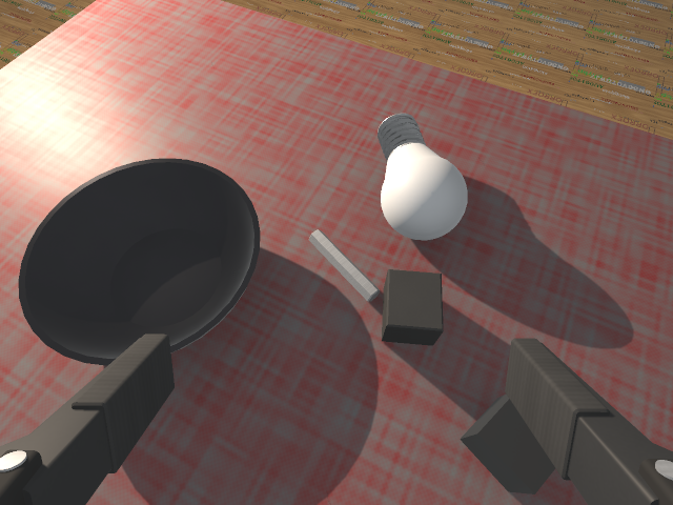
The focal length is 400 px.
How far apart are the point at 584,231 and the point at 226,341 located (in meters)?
0.22

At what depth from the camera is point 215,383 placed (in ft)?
0.67

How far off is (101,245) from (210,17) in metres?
0.24

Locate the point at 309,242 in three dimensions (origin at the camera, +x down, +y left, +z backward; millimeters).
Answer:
(-6, 16, -243)

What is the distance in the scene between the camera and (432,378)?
20.4 centimetres

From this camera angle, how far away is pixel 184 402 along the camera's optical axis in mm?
199

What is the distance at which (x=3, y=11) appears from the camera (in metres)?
1.55

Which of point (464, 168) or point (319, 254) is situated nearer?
point (319, 254)

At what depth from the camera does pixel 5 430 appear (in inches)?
7.62

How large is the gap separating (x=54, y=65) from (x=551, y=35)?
1637 millimetres

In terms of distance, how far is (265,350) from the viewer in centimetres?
21.1

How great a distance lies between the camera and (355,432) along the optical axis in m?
0.19

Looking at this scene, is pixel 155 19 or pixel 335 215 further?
pixel 155 19

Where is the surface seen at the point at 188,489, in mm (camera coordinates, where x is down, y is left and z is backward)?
(106, 66, -181)

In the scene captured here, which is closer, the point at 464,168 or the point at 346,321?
the point at 346,321

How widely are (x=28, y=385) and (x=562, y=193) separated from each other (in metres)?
0.32

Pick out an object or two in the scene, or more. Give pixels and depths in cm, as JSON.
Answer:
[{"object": "bulb", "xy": [417, 183], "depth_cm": 20.6}, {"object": "block", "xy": [412, 307], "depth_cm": 19.5}, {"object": "bowl", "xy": [139, 259], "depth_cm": 23.4}]

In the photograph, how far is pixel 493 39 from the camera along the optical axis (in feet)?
4.74
